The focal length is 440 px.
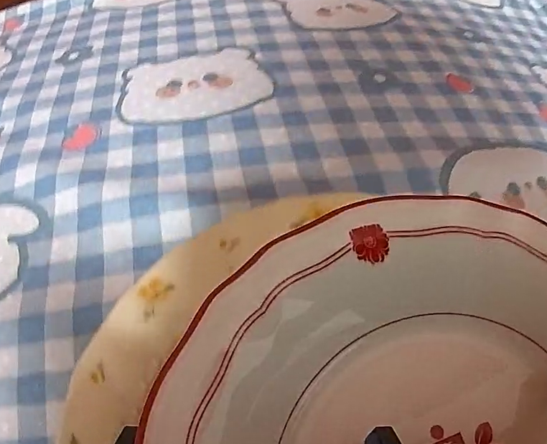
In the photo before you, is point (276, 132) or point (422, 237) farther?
point (276, 132)

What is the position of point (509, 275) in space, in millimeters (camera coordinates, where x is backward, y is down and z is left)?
(-136, 15, -81)

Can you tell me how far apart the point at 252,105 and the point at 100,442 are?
216 mm

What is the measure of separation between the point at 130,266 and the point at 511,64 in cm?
35.6

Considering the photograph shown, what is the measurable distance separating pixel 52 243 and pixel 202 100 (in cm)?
13.0

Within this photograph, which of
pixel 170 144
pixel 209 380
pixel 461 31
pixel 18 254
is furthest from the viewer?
pixel 461 31

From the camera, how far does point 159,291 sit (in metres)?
0.146

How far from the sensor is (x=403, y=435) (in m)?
0.119

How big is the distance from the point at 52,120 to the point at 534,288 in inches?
11.34

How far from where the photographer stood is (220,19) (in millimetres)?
346

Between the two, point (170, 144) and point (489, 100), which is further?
point (489, 100)

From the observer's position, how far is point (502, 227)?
13.9 centimetres

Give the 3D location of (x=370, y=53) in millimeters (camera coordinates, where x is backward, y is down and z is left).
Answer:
(-321, -133, -74)

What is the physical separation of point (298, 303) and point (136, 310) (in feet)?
0.184

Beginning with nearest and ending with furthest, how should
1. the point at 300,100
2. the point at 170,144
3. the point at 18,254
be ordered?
the point at 18,254 → the point at 170,144 → the point at 300,100

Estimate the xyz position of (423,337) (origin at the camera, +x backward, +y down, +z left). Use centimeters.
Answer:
(-13.6, 3.6, -5.0)

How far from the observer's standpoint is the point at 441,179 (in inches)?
9.62

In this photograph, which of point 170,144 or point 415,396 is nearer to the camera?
point 415,396

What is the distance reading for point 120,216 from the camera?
0.720 feet

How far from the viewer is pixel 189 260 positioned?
6.10 inches

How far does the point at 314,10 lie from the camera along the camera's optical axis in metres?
0.360

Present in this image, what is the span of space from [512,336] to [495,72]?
278 millimetres

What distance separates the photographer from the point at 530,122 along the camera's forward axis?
29.0 centimetres
